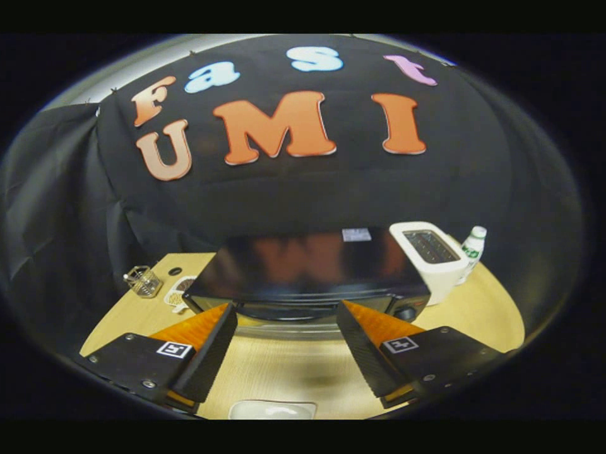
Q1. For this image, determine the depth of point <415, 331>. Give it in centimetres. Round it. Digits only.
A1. 9

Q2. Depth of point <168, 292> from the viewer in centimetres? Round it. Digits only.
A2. 53

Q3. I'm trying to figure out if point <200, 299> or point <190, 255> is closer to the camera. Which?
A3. point <200, 299>

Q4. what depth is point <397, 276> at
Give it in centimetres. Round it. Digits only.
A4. 27

